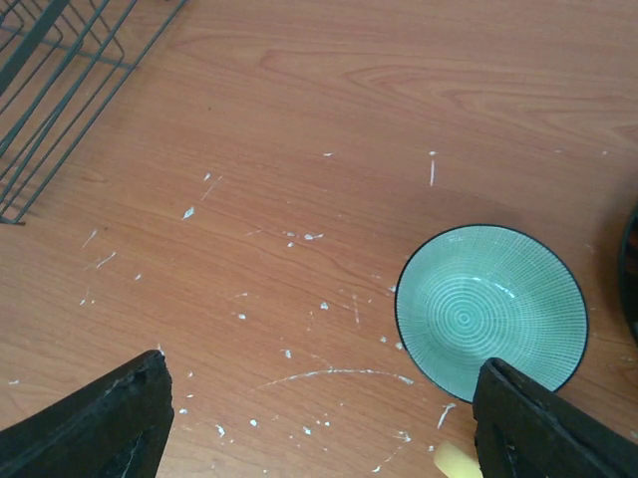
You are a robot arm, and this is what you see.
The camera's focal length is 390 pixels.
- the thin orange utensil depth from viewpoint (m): not in view
- distance camera to the blue-green bowl (m): 0.28
